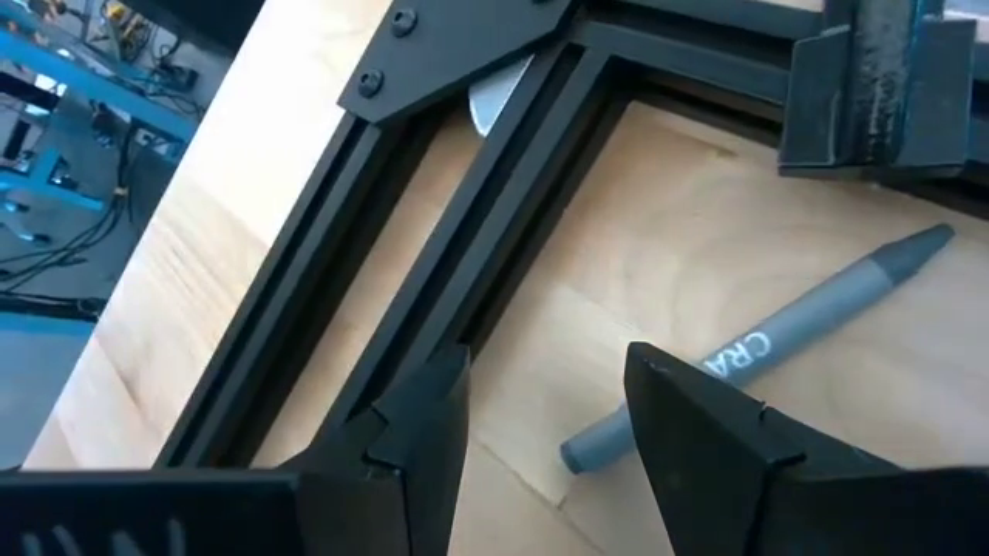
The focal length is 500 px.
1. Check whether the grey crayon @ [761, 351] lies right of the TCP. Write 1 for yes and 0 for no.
1
